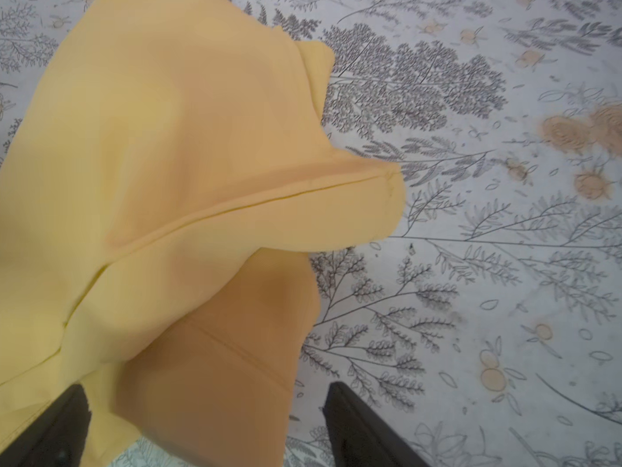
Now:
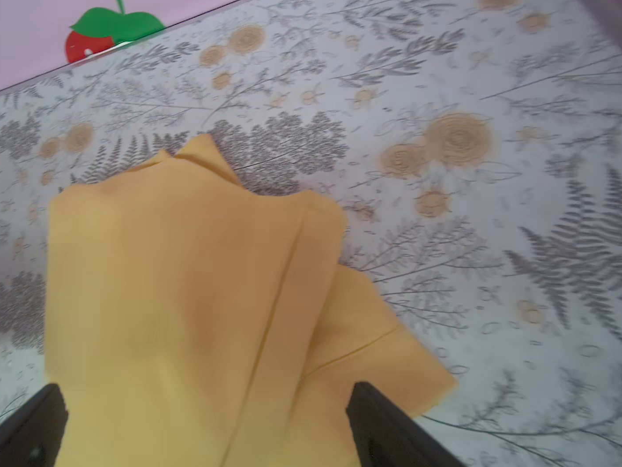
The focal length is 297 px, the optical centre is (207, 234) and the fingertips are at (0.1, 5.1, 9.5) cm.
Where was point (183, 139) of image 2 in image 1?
[313, 28]
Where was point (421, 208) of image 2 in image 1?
[580, 186]
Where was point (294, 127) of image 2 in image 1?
[449, 61]
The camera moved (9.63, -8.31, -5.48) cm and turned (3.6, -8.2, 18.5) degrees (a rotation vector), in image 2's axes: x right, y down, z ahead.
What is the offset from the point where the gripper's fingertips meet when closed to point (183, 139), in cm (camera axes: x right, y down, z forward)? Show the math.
In image 1: (313, 28)
Lens distortion: small
Corrected for the turn = (313, 28) rotated by (-3.6, 8.2, -18.5) degrees = (287, 17)
Parallax in y = 17 - 139 = -122 px
Pixels from centre = 17 - 234 = -217 px
Depth = (focal length · move down - pixels from centre · move ahead) / parallax = (297 · (-8.31) - (-217) · (-5.48)) / (-122) = (-2468.07 - 1189.16) / (-122) = -3657.23 / (-122) = 30.0 cm
Right of the camera ≈ -2.4 cm
Down from the camera ≈ -9.0 cm
From the fingertips = (right, down, depth) - fingertips = (-2.4, -9.0, 30.0) - (0.1, 5.1, 9.5) = (-2.5, -14.1, 20.5) cm
Between the fingers? no
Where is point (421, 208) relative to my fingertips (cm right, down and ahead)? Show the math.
In image 1: (580, 186)
Lens distortion: small
Corrected for the turn = (580, 186) rotated by (-3.6, 8.2, -18.5) degrees = (660, 51)
Parallax in x = 660 - 421 = 239 px
Pixels from centre = 660 - 207 = 453 px
Depth = (focal length · move right - pixels from centre · move ahead) / parallax = (297 · 9.63 - 453 · (-5.48)) / 239 = (2860.11 - (-2482.44)) / 239 = 5342.55 / 239 = 22.4 cm
Right of the camera ≈ 16.2 cm
Down from the camera ≈ -1.8 cm
From the fingertips = (right, down, depth) - fingertips = (16.2, -1.8, 22.4) - (0.1, 5.1, 9.5) = (16.1, -6.9, 12.9) cm
Between the fingers? no
